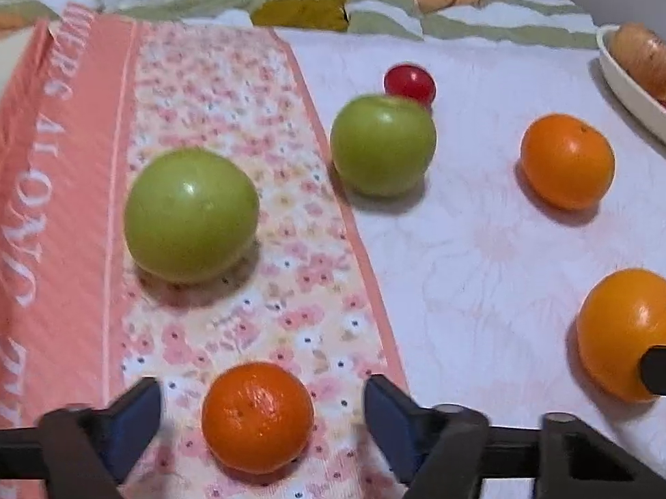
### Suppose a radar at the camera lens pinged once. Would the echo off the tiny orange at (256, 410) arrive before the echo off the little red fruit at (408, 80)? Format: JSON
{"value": "yes"}

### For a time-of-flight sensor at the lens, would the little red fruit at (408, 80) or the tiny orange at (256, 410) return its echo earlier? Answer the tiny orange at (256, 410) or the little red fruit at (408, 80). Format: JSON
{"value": "the tiny orange"}

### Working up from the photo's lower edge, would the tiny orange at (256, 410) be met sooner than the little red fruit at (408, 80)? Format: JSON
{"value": "yes"}

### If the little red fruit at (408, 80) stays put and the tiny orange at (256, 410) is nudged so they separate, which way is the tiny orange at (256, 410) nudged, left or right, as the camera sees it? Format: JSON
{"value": "left"}

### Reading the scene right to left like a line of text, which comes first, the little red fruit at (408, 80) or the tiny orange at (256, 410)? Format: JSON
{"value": "the little red fruit"}

